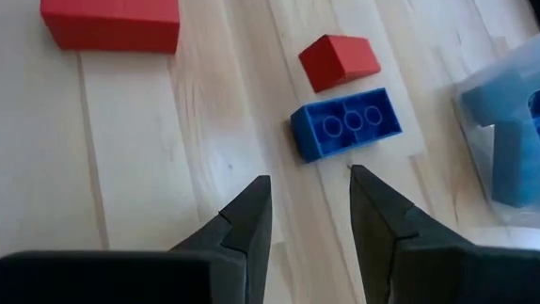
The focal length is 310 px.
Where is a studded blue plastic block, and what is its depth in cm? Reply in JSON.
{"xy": [346, 123], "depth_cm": 18.4}
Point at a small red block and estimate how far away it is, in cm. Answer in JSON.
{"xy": [339, 60], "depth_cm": 19.1}
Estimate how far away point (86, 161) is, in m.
0.149
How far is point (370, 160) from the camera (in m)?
0.208
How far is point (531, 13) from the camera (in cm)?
33.4
